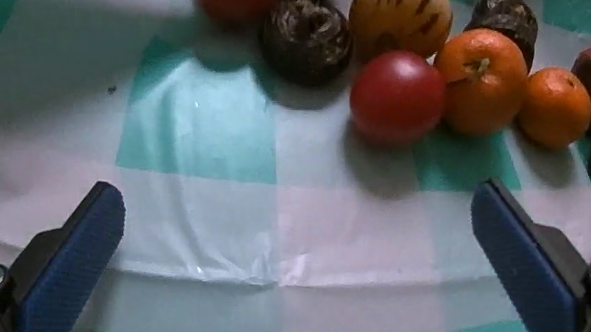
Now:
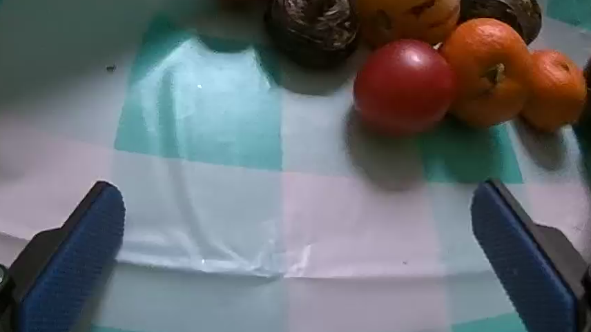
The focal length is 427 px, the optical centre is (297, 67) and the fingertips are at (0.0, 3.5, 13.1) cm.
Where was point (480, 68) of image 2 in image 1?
[474, 76]
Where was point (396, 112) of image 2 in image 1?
[388, 121]
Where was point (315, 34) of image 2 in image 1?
[307, 52]
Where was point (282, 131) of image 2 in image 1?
[276, 145]
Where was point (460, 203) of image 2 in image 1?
[456, 209]
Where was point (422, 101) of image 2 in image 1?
[414, 110]
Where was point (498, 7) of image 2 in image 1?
[492, 17]
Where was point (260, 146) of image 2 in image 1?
[255, 160]
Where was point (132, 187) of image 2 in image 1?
[133, 201]
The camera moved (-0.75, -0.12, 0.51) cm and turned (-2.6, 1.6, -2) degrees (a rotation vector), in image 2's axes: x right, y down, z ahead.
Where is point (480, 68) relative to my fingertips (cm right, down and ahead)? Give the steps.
Match in image 1: (474, 76)
Lens distortion: too large to triangulate
Depth by eye ≈ 16.1 cm
Right of the camera ≈ 7.4 cm
Down from the camera ≈ 0.1 cm
Offset = (right, down, depth) − fingertips = (7.4, 0.1, 16.1) − (0.0, 3.5, 13.1) = (7.4, -3.4, 3.0) cm
Would closing now pinch that exact spot? no
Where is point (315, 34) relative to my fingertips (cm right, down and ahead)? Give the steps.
Match in image 1: (307, 52)
Lens distortion: small
Corrected for the turn = (307, 52) rotated by (2.6, -1.6, 2) degrees = (296, 33)
Shift in x = 296 − 315 = -19 px
Pixels from centre = 296 − 297 = -1 px
Depth = (focal length × move right − pixels from centre × move ahead) / shift = (427 × (-0.75) − (-1) × 0.51) / (-19) = (-320.25 − (-0.51)) / (-19) = -319.74 / (-19) = 16.8 cm
Right of the camera = (x − centre x) × depth / focal length = (315 − 297) × 16.8 / 427 = 0.7 cm
Down from the camera = (y − centre y) × depth / focal length = (34 − 67) × 16.8 / 427 = -1.3 cm
Offset = (right, down, depth) − fingertips = (0.7, -1.3, 16.8) − (0.0, 3.5, 13.1) = (0.7, -4.8, 3.7) cm
Would closing now pinch that exact spot? no
